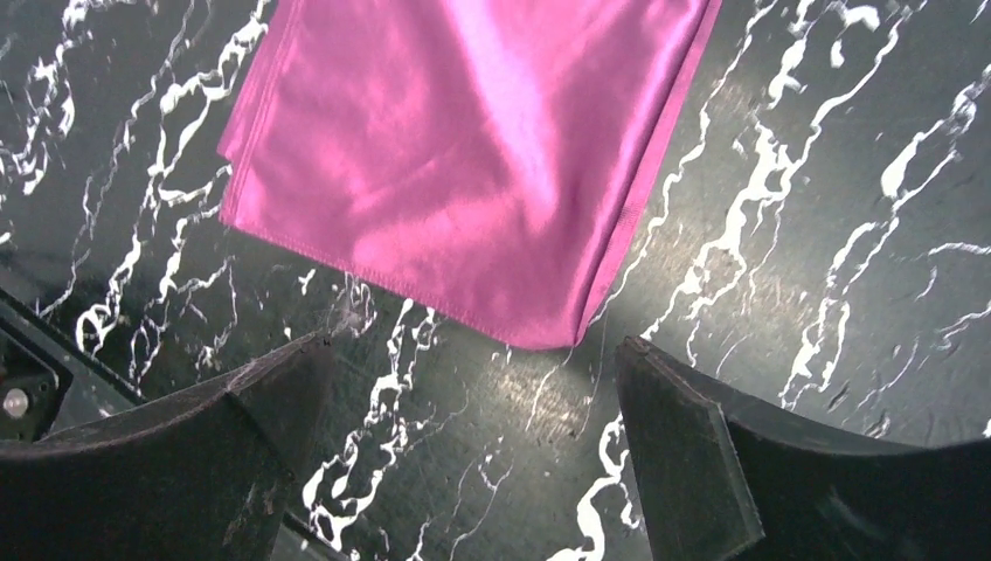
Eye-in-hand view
Approach-axis distance from fingertips to the cloth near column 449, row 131, please. Use a full sentence.
The gripper's remaining advance to be level with the cloth is 6.7 inches.
left or right for the cloth
Use a full sentence.
To reach the cloth, the hand has to go left.
